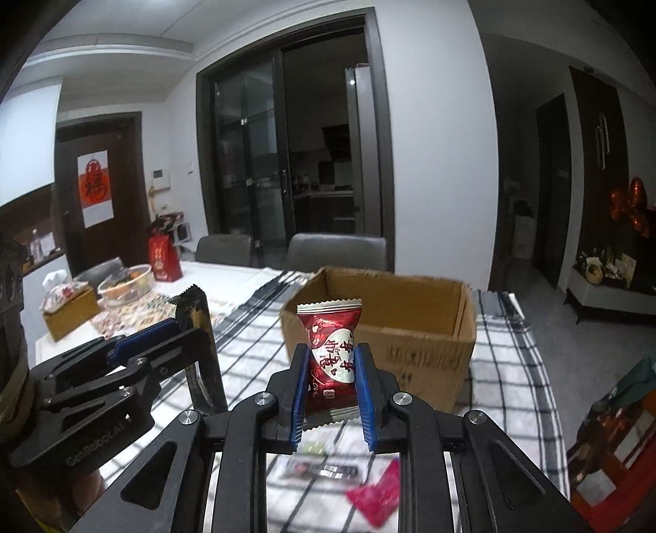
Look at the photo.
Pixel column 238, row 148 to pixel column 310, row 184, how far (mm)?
2235 mm
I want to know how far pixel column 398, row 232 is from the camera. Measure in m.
1.401 m
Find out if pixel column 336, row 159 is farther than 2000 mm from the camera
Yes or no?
Yes
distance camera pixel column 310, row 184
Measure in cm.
382.4 cm
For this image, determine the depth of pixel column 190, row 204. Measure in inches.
77.1 in
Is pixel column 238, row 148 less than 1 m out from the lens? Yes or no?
No
